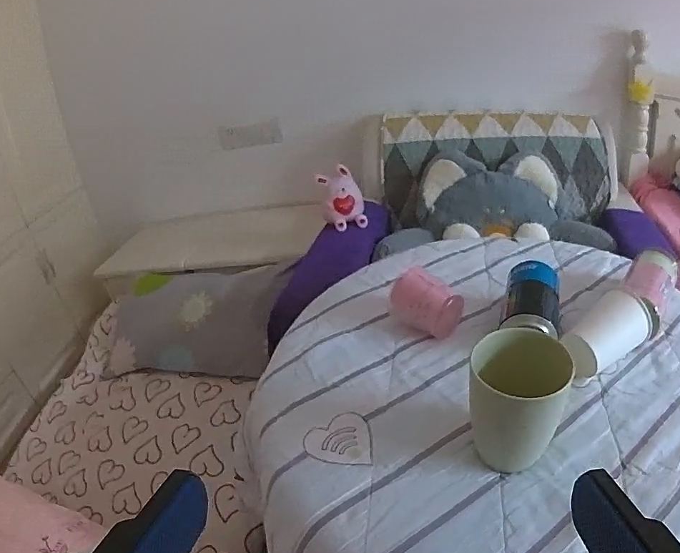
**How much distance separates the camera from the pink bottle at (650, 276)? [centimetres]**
It's 42.1 cm away.

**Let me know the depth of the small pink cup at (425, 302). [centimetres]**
Looks like 47.5 cm.

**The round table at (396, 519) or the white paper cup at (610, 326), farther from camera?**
The white paper cup is deeper.

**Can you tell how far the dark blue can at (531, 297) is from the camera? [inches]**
Approximately 17.0 in.

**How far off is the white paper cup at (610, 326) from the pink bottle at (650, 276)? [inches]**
The distance is about 4.5 in.

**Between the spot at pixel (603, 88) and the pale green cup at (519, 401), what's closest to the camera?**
The pale green cup at (519, 401) is closest.

